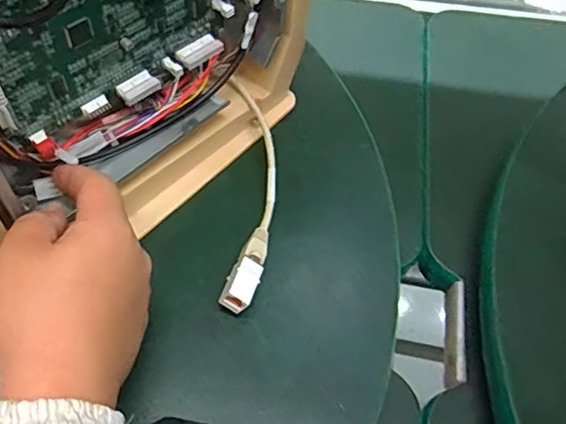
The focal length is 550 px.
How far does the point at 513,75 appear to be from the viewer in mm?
599

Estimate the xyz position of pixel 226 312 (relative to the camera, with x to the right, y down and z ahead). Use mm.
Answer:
(-37, 64, 347)

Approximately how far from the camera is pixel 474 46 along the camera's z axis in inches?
23.91

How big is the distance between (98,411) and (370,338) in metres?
0.177

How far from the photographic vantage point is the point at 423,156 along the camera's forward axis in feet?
1.644

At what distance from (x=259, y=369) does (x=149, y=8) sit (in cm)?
23.4

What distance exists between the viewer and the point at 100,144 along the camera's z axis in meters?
0.351

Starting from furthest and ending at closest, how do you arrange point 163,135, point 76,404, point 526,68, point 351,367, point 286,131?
point 526,68 > point 286,131 > point 163,135 > point 351,367 > point 76,404

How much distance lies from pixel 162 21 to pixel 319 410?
260mm

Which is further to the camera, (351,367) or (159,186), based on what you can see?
(159,186)

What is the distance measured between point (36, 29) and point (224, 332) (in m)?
0.209

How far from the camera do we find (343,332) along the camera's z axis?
0.348m

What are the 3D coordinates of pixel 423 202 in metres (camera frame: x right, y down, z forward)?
(0.114, -0.008, 0.472)

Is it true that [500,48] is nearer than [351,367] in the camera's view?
No

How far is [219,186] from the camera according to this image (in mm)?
414

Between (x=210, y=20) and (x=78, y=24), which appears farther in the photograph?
(x=210, y=20)

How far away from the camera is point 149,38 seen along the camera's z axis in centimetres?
35.0

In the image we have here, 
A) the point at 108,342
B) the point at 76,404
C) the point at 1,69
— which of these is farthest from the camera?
the point at 1,69

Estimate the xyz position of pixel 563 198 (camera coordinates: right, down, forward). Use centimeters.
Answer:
(20.0, -1.0, 42.8)

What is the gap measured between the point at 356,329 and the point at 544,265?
0.146 meters

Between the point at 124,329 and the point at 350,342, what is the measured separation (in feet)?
0.478

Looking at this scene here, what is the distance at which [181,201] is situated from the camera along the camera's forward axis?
0.393m

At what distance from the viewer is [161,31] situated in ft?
1.163
